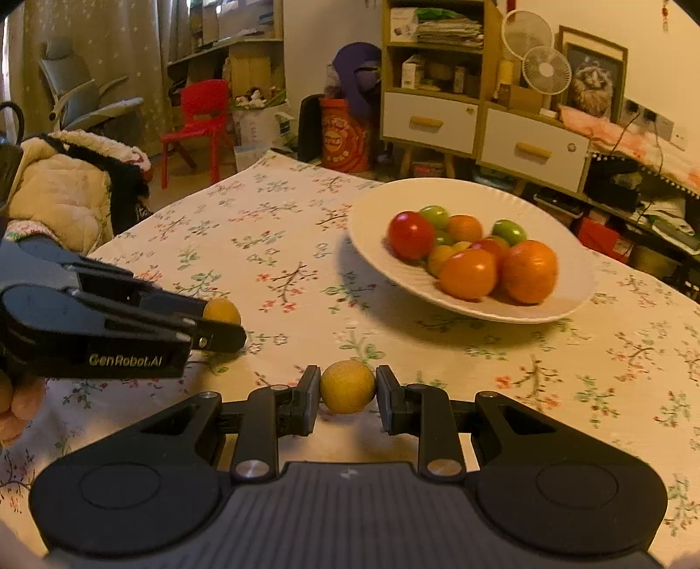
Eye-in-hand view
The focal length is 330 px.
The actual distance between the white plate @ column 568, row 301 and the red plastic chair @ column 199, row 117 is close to 176.3 cm.
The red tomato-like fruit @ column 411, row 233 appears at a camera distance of 21.9 cm.
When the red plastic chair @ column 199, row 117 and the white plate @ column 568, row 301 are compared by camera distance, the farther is the red plastic chair.
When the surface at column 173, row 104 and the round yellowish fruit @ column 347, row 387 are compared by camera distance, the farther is the surface at column 173, row 104.
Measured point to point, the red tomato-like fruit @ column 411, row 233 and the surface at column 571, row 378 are 14.9 cm apart.
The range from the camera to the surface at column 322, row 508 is 4.6 cm.
